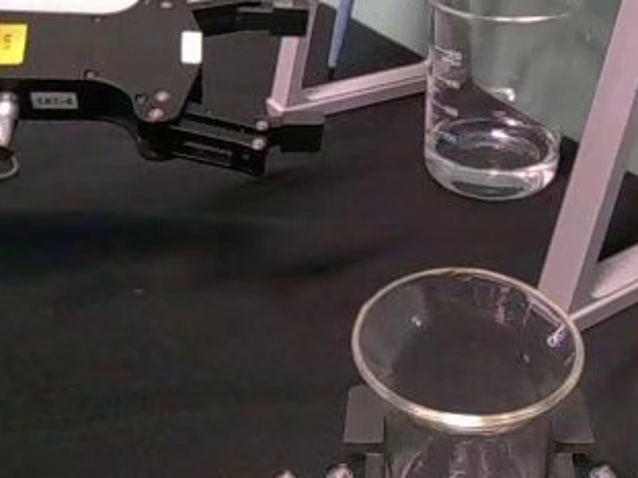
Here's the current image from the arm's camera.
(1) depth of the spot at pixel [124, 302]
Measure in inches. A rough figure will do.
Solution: 16in
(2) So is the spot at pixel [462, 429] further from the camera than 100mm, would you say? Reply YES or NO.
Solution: YES
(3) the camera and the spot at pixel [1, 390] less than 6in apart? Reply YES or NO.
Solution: NO
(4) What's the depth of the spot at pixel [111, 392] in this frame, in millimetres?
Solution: 360mm
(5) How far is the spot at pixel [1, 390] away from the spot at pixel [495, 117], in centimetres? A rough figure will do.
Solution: 28cm
